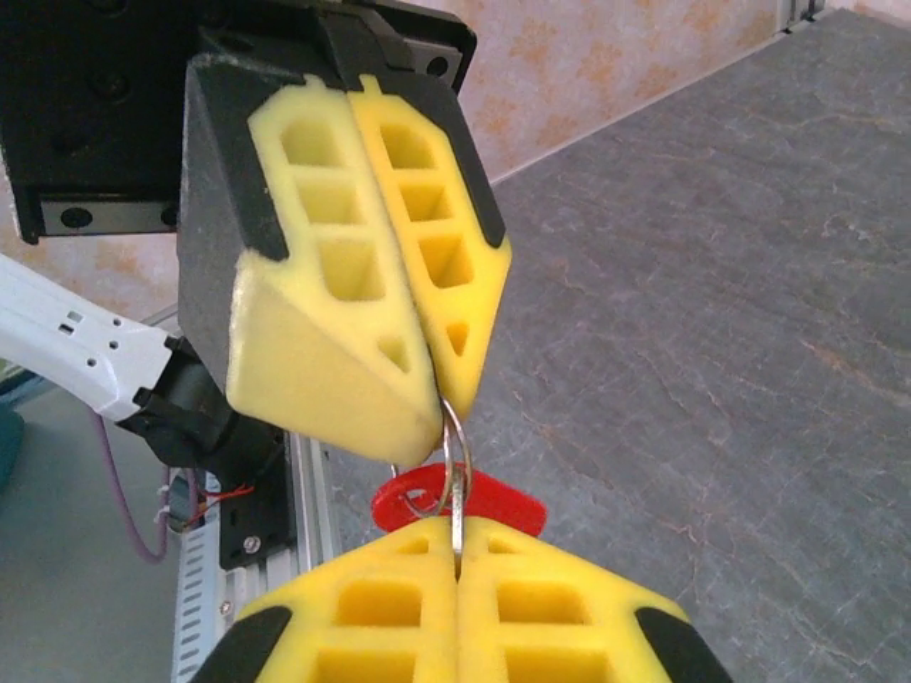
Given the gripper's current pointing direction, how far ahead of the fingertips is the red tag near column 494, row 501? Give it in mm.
20
